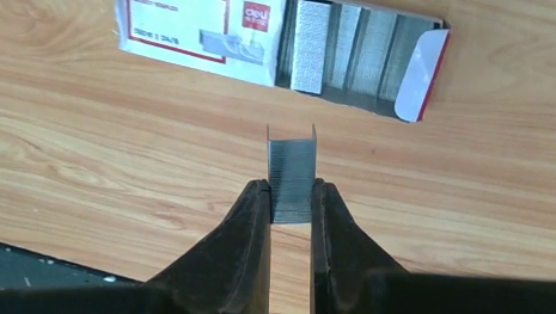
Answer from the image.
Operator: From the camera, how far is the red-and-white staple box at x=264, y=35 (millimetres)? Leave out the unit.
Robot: 186
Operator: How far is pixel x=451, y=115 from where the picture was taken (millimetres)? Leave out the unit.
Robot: 195
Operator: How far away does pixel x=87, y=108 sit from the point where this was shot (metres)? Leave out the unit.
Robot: 0.248
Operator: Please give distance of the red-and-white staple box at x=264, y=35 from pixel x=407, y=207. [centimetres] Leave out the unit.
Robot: 9.9
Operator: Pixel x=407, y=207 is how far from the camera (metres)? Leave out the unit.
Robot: 0.226
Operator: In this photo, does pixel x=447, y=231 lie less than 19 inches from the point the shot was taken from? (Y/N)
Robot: Y
